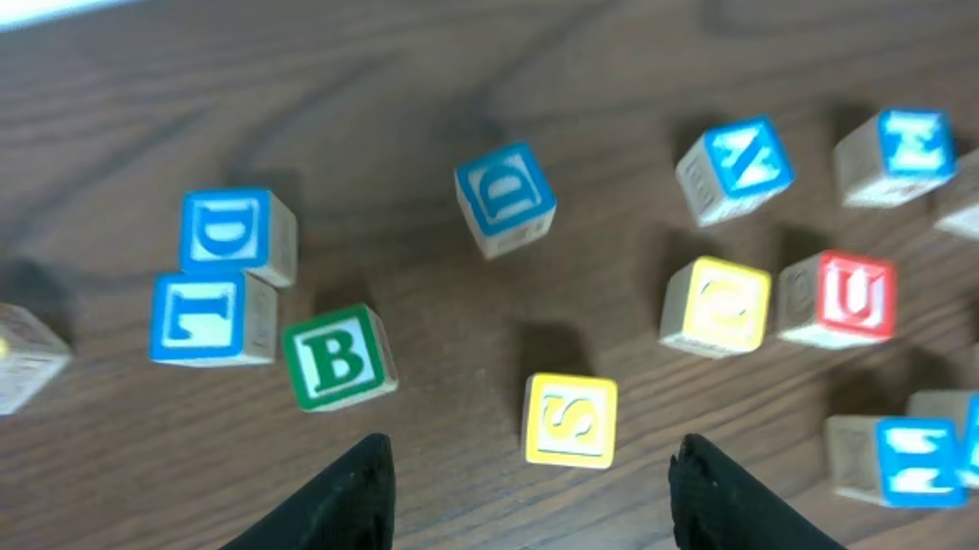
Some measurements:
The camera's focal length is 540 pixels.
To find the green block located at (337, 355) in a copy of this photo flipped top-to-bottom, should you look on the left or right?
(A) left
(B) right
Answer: A
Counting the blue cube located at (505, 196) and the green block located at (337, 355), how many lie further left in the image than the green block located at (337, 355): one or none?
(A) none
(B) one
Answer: A
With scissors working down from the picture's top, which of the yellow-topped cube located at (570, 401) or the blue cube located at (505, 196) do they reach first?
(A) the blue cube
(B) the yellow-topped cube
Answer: A
